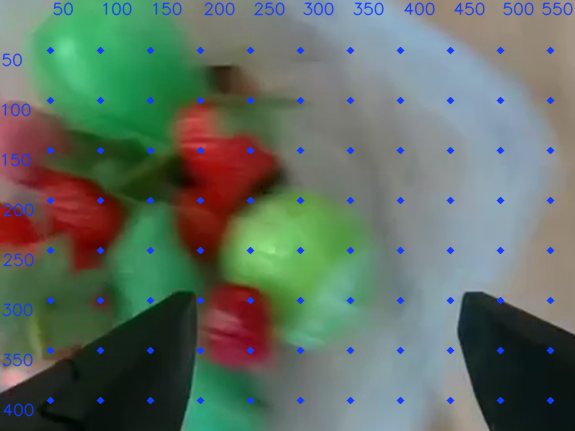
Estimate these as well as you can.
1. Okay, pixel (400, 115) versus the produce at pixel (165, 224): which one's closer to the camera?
The produce at pixel (165, 224)
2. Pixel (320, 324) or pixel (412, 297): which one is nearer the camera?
Pixel (320, 324)
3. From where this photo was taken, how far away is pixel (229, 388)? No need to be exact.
Around 0.17 metres
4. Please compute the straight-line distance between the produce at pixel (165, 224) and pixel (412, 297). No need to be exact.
Around 0.11 metres
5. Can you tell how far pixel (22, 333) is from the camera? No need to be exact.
Around 0.15 metres
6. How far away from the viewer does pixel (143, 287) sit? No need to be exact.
Around 0.16 metres
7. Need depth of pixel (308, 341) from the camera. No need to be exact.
Around 0.17 metres
